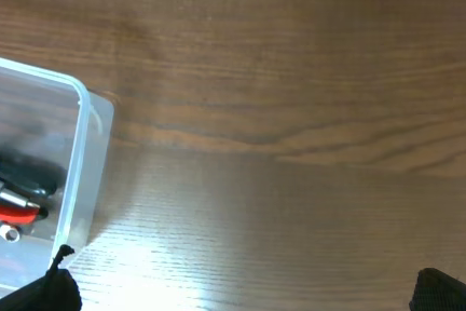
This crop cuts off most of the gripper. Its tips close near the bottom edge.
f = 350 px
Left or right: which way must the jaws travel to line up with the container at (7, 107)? Left
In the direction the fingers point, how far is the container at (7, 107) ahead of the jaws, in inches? 10.8 in
